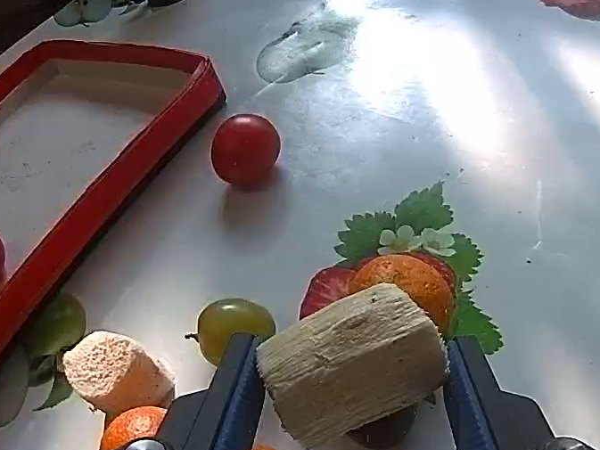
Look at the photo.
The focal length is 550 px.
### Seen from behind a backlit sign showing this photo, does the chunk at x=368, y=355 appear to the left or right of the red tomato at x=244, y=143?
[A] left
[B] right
A

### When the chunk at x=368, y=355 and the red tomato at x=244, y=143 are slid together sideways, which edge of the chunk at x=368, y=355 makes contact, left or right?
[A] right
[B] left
B

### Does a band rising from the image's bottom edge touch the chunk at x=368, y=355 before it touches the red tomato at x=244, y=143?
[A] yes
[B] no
A

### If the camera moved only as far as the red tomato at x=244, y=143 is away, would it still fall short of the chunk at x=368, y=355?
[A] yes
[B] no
B

